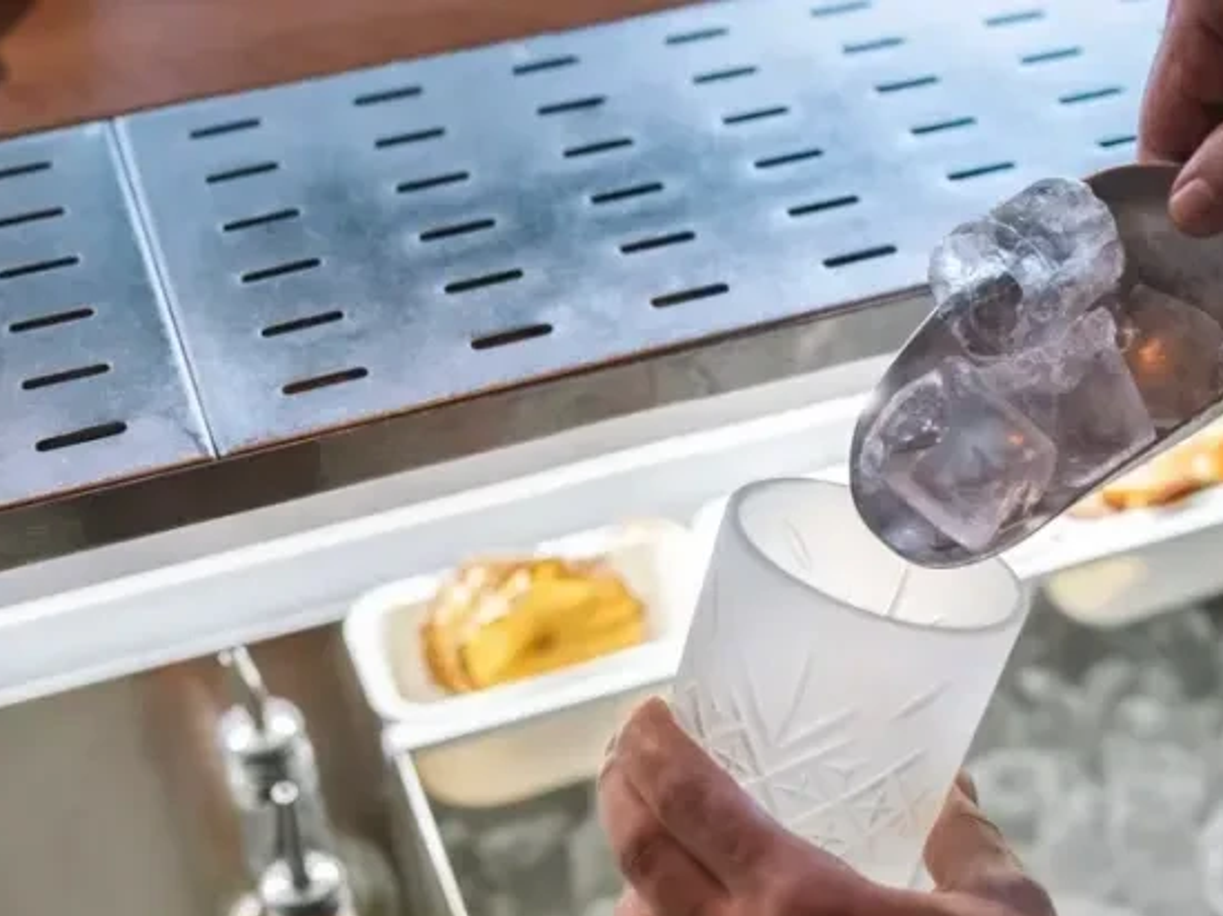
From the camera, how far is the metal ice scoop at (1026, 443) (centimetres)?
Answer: That's 81.1cm.
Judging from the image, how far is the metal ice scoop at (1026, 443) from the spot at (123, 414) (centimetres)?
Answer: Roughly 24.9cm in a straight line.
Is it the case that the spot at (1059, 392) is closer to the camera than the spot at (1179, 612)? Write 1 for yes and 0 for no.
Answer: 1
